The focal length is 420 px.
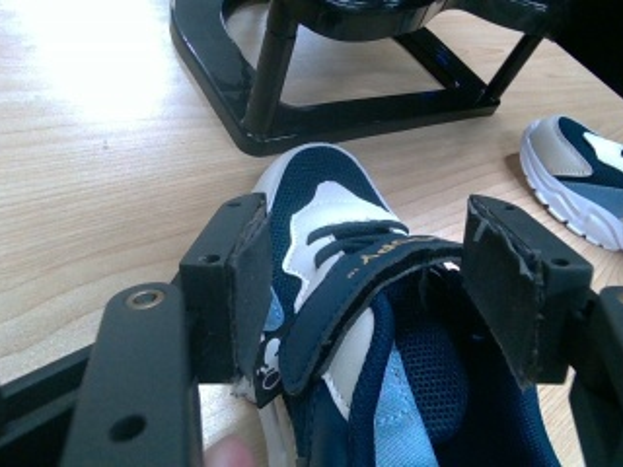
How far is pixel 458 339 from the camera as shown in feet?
0.482

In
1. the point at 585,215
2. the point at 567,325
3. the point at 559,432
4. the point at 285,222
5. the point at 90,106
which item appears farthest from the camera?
the point at 585,215

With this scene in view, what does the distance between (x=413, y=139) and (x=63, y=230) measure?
243mm

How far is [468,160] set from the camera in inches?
13.14

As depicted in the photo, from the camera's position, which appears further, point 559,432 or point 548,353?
point 559,432

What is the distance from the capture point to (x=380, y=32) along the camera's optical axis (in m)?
0.212

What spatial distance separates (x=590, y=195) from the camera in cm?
30.3

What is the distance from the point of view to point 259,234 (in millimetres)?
96

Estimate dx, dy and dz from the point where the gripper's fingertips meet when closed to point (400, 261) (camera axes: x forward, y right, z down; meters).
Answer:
(0.008, 0.008, 0.006)

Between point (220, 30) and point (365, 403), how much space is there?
0.296 metres

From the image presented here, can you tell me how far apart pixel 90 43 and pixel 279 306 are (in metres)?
0.240

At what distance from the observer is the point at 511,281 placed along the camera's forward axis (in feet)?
0.286

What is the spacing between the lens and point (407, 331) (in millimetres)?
146

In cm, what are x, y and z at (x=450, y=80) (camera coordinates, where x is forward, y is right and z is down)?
(38.8, 13.1, -14.4)

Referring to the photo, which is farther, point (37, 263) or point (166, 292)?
point (37, 263)

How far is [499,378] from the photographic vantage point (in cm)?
12.6

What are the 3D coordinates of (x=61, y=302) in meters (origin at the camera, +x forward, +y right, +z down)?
(0.182, -0.103, 0.029)

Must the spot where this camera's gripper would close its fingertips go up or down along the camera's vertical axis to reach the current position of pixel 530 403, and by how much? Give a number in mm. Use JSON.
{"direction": "down", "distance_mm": 47}

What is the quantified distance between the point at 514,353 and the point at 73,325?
0.548 ft

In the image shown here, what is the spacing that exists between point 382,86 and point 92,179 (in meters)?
0.244

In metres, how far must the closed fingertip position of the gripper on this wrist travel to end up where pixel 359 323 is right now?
0.025

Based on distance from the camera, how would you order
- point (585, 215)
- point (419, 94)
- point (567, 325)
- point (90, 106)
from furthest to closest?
point (419, 94) → point (585, 215) → point (90, 106) → point (567, 325)

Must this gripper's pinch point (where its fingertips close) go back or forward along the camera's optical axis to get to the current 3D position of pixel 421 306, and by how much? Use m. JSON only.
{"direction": "forward", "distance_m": 0.043}

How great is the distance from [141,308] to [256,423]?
120 millimetres

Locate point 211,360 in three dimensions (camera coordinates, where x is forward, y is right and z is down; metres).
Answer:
(0.084, -0.019, 0.025)

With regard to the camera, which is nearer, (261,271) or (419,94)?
(261,271)

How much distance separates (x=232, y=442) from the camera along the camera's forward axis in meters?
0.167
